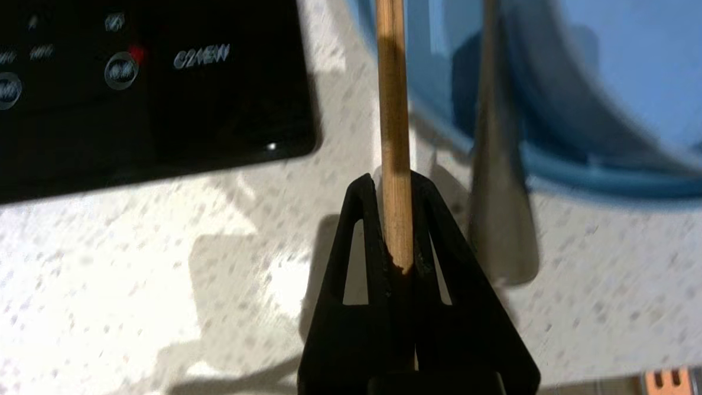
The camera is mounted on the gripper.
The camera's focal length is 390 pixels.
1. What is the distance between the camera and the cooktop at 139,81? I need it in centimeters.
Somewhere near 15.5 cm.
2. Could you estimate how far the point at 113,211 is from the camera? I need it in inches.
Roughly 6.2 in from the viewpoint.
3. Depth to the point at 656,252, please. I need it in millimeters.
I'd estimate 145 mm.
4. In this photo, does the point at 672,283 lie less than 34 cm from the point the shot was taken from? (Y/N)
Y
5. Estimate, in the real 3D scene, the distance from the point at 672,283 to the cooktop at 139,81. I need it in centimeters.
Straight line: 22.4 cm.
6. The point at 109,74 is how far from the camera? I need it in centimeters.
Looks like 15.6 cm.
